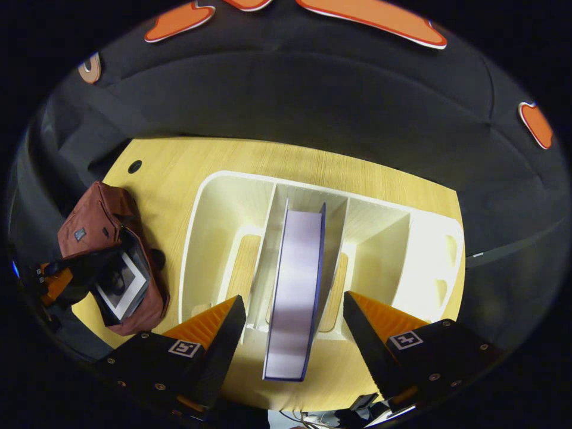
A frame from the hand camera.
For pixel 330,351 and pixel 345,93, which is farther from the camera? Pixel 330,351
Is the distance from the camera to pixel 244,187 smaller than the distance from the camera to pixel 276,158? Yes
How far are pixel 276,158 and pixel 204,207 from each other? 26.7cm
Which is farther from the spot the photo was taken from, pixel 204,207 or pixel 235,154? Pixel 235,154
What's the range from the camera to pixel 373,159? 41.4cm
